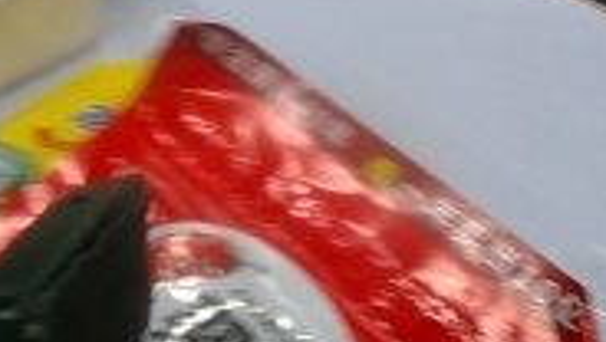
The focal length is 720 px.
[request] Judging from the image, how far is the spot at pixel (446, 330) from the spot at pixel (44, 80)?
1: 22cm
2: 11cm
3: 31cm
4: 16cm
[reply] 1: 22cm
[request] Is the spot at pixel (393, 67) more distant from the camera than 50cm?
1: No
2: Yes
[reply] 1: No
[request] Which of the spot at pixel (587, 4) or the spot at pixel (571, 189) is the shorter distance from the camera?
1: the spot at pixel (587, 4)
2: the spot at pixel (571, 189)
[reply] 2: the spot at pixel (571, 189)
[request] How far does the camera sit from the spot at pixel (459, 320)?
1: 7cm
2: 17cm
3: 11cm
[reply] 2: 17cm
